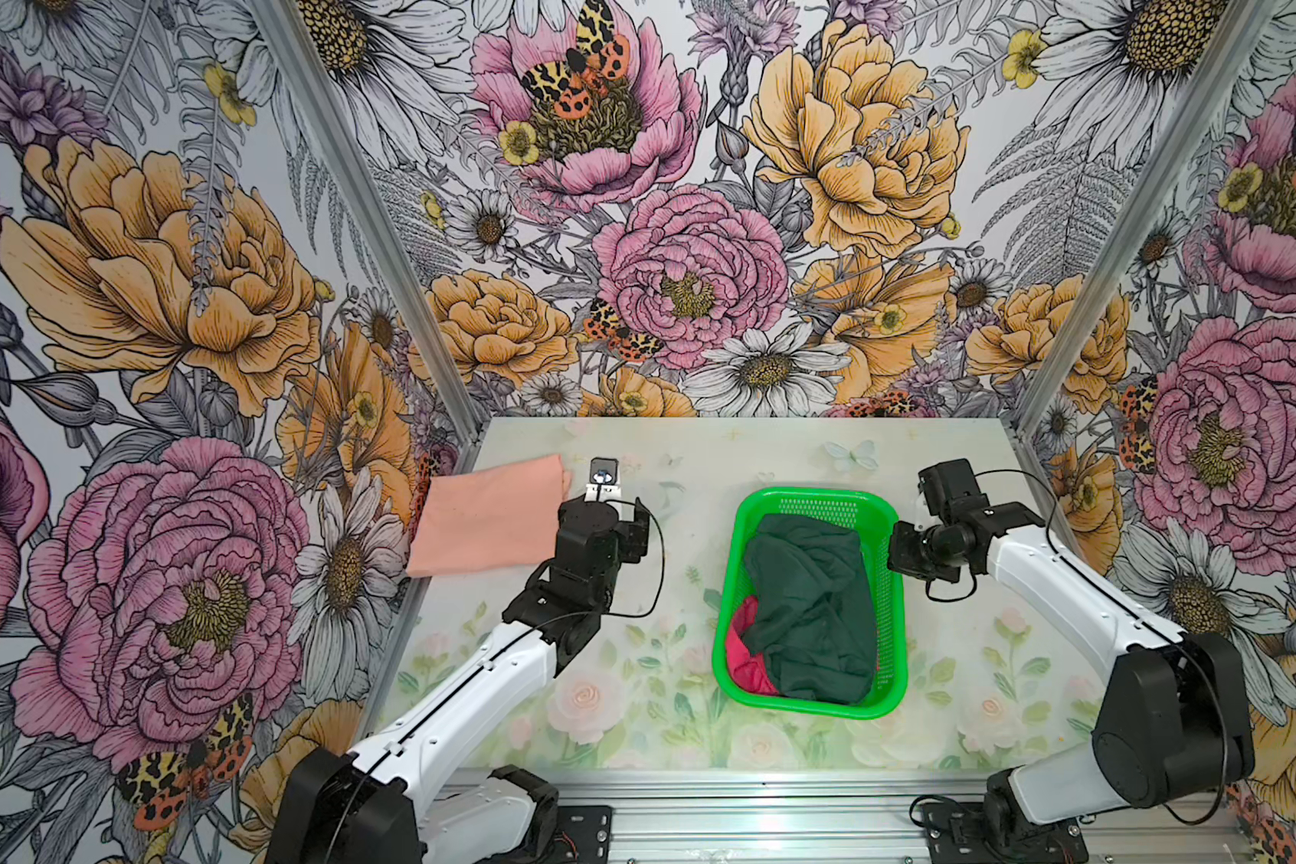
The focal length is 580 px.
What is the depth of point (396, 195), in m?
0.91
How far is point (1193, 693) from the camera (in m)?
0.48
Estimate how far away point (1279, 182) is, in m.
0.70
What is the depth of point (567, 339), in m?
1.12
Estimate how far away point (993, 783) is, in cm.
69.2
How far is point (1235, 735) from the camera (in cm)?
44.9
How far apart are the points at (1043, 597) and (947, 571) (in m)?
0.24
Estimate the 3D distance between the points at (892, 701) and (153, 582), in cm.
83.1
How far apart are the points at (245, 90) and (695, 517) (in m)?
0.84
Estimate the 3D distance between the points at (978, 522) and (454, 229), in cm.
90.5
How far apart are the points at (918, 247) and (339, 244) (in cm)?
90.1
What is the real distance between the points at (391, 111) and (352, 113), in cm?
5.4
